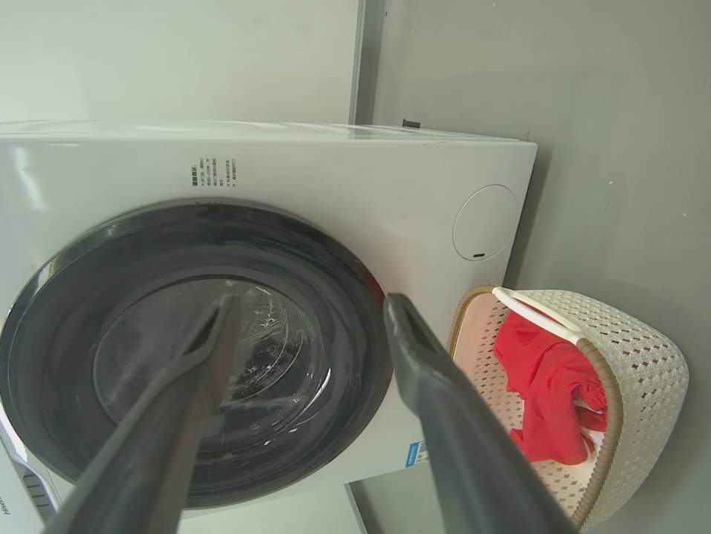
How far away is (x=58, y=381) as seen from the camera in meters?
0.40

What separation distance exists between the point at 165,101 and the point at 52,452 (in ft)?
2.73

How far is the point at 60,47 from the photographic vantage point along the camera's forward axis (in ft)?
2.66

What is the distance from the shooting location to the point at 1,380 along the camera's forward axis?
36.4 centimetres

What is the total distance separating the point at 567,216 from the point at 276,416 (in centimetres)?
52.6

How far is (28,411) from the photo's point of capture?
38.9cm

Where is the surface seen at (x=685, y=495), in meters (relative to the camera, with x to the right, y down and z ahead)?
(0.355, 0.244, 0.383)

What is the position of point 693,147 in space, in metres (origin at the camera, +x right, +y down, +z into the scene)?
(0.338, -0.119, 0.388)

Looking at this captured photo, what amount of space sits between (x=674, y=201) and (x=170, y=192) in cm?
53.7

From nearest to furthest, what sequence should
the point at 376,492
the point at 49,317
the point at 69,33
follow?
1. the point at 49,317
2. the point at 69,33
3. the point at 376,492

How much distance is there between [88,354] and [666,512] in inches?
27.54

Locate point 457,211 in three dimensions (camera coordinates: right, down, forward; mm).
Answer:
(139, -76, 524)

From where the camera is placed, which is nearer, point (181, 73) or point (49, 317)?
point (49, 317)

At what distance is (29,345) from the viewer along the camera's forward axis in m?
0.37

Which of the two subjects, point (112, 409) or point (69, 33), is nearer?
point (112, 409)

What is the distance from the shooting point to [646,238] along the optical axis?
1.421ft

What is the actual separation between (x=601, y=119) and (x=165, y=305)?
0.59 metres

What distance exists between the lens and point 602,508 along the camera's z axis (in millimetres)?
363

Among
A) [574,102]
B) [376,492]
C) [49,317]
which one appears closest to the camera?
[49,317]

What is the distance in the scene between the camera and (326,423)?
561 millimetres

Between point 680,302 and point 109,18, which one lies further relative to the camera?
point 109,18

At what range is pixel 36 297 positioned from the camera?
0.35 m

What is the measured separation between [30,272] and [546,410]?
0.60 m
